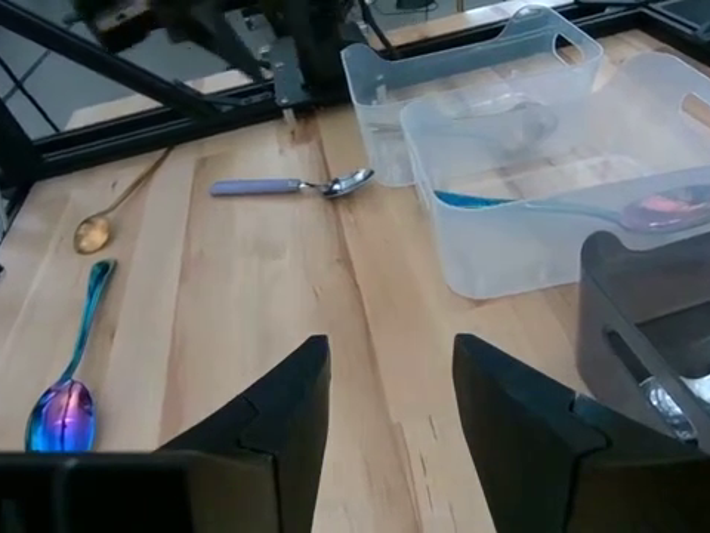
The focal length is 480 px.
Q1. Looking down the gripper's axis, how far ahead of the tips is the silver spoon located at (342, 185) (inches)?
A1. 12.6 inches.

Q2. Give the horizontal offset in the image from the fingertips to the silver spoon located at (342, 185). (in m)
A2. Left by 0.021 metres.

